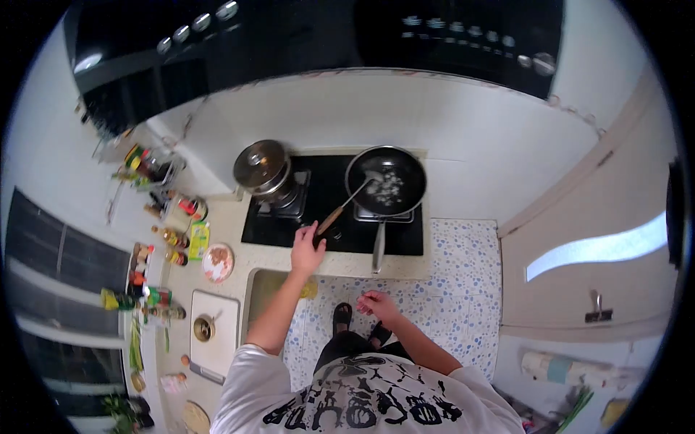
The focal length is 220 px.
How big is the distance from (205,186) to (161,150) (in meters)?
0.317

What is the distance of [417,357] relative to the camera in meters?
0.452

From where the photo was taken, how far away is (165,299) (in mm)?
780

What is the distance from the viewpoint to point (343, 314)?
4.718 ft

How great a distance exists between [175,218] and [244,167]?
1.769ft

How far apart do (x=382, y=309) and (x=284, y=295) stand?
0.255m

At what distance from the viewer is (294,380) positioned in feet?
4.201

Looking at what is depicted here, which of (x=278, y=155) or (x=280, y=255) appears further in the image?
(x=280, y=255)

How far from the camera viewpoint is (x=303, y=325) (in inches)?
56.42

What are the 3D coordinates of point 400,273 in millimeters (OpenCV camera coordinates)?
(228, 238, 820)

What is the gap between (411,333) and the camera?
0.472 meters

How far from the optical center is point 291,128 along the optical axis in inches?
30.80

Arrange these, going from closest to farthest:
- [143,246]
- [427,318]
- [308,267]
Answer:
[308,267] < [143,246] < [427,318]

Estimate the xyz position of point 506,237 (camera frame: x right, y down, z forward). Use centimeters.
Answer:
(129.4, 20.3, 139.9)

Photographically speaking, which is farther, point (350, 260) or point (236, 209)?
point (236, 209)

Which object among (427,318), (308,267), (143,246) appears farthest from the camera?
(427,318)

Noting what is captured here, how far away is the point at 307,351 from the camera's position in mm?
1363

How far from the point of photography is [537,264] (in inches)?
39.48

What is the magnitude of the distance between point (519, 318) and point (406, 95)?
1.664 m

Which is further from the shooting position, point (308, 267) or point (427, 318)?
point (427, 318)

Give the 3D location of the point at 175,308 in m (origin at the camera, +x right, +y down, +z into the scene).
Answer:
(-0.795, 0.461, 0.777)

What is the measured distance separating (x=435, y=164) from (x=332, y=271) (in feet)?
2.238

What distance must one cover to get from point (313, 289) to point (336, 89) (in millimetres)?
1311
